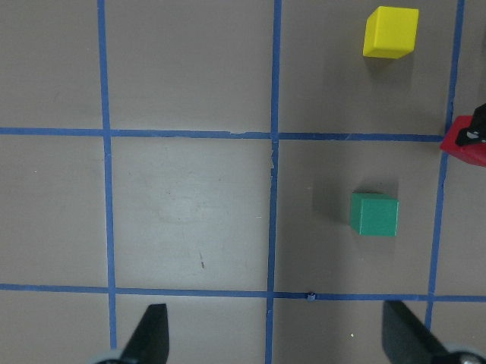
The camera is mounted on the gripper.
Right now, the red block at (x=473, y=155) is 0.38 m from the gripper tips.
